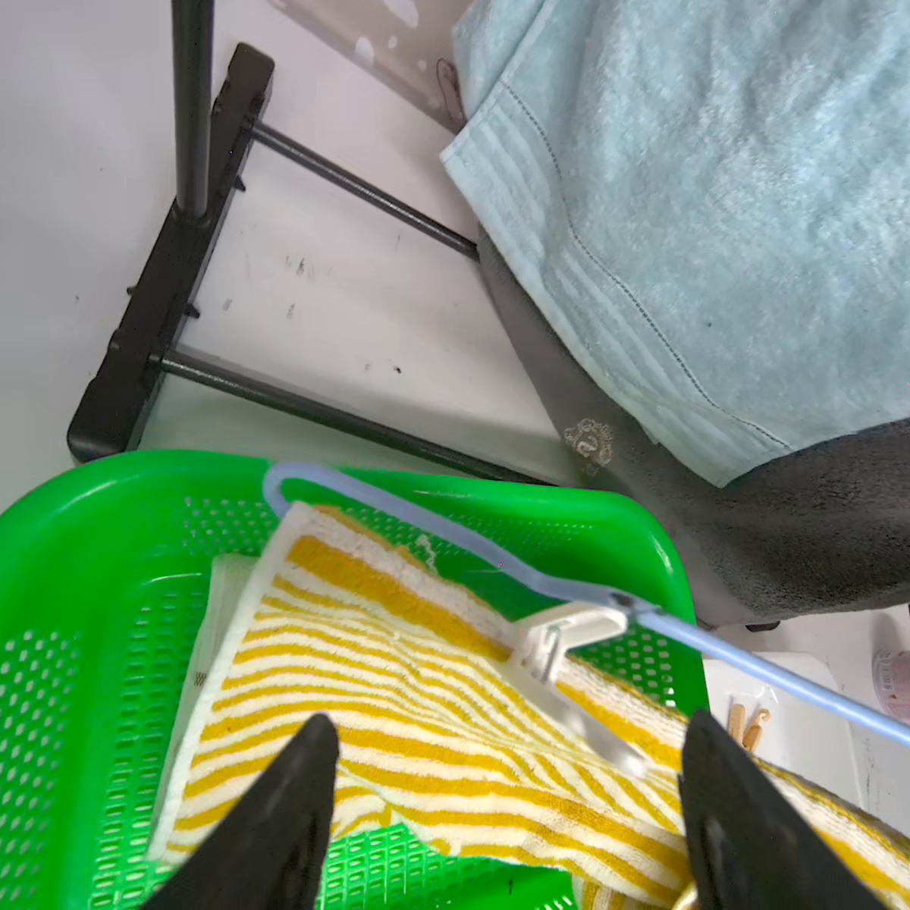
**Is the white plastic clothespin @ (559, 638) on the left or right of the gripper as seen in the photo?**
Right

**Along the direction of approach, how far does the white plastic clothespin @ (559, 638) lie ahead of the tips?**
Approx. 45mm

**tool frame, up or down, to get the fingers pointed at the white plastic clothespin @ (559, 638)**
Down

